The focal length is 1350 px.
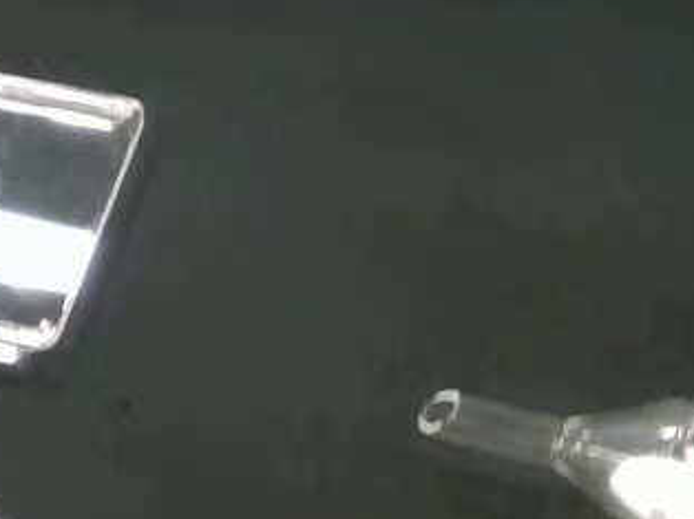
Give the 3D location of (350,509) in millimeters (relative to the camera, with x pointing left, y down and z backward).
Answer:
(-1, 63, -340)

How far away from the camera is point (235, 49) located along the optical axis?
0.45 m

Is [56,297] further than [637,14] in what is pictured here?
No

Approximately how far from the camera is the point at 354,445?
0.35m

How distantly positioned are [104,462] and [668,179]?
195mm

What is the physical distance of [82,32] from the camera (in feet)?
1.47

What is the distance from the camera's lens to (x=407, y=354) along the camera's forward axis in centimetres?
37.3

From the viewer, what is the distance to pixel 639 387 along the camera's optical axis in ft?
1.22

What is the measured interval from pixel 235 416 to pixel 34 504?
0.06 meters

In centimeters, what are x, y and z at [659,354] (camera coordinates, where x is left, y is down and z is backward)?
(-8.7, 2.7, -37.9)

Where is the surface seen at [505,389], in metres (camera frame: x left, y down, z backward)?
(-0.043, 0.036, -0.367)

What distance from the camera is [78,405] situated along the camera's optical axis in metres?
0.35

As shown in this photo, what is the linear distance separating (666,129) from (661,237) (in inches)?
1.84

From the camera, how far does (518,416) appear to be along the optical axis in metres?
0.35

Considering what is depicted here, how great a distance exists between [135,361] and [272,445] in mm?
45

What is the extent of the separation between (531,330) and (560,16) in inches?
5.40

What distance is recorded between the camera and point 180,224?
39.7 cm

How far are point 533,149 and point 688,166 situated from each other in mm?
48

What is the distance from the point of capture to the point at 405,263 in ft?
1.29
